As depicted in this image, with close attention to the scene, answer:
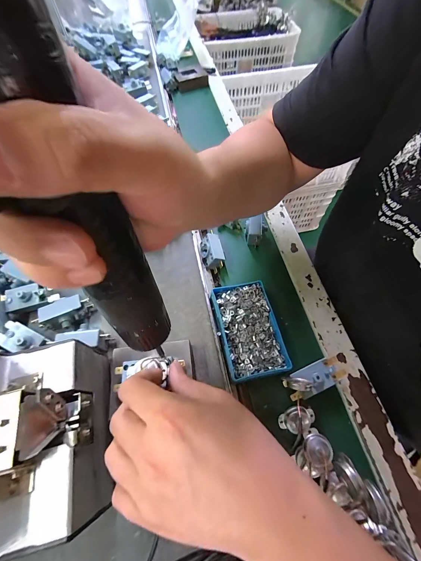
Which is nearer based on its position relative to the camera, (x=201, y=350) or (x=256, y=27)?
(x=201, y=350)

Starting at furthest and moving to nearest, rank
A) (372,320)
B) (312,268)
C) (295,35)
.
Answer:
1. (295,35)
2. (312,268)
3. (372,320)

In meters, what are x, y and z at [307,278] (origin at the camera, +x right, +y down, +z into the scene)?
(0.138, -0.003, 0.359)

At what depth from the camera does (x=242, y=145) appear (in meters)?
0.22

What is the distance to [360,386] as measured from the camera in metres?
0.29

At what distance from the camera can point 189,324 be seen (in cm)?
30.2

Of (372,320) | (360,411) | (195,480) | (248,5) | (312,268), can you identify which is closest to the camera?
(195,480)

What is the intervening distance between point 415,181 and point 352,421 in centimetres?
24.5

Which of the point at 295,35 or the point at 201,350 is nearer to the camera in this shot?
the point at 201,350

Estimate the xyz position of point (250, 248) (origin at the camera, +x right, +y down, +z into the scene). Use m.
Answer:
(0.061, -0.049, 0.386)

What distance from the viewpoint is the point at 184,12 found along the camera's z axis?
641 millimetres

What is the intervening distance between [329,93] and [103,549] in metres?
0.45

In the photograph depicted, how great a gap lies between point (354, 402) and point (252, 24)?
1690 millimetres

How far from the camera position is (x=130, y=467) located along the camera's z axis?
16.5cm

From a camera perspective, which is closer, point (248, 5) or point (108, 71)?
point (108, 71)

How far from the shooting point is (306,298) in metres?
0.34

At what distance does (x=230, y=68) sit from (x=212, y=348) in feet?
4.51

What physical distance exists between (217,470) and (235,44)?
1.50 metres

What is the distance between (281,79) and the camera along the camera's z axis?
953 mm

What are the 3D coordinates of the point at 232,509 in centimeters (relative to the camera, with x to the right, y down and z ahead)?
(1.2, 12.2, 13.8)

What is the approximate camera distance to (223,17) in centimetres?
120.8

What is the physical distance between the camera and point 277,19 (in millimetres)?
1169

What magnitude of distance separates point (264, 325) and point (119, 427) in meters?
0.20
